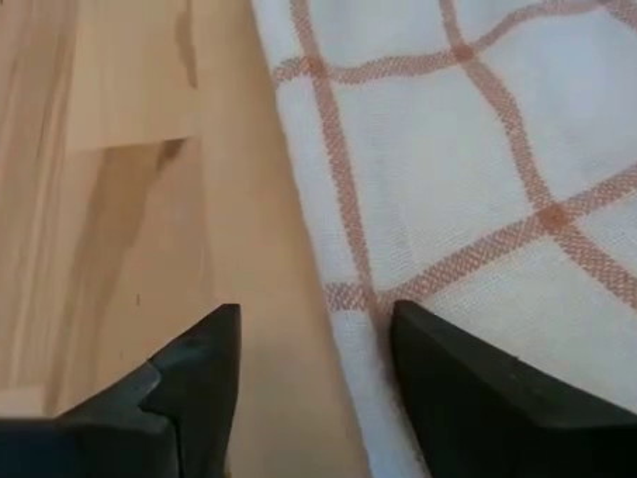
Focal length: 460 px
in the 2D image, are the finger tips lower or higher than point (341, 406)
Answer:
higher
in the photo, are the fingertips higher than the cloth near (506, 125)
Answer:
no
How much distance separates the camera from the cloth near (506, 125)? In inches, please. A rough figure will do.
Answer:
5
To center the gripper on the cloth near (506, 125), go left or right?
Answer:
right
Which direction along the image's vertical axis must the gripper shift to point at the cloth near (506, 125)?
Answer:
up
